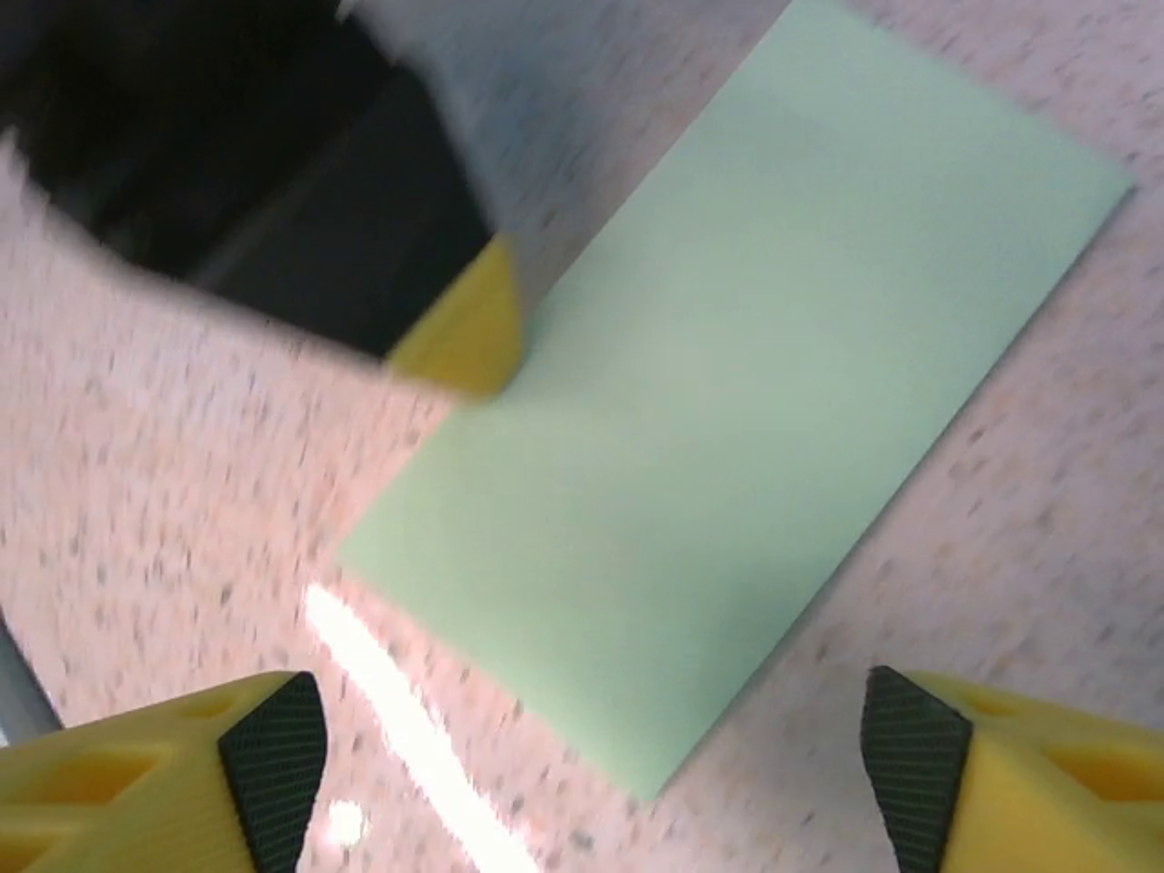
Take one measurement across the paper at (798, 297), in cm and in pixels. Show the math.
Actual size ≈ 20.8 cm
Endpoints: (494, 676), (972, 82)
Size in pixels = √((972 - 494)² + (676 - 82)²) = 762 px
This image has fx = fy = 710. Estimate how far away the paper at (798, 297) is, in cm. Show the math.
Distance from the camera = focal length × actual size / size in pixels = 710 × 20.8 / 762 = 19.4 cm
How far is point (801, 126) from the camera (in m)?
0.21
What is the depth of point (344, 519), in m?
0.21
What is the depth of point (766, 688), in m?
0.17
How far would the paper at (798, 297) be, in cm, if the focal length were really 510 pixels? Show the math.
Distance from the camera = focal length × actual size / size in pixels = 510 × 20.8 / 762 = 13.9 cm
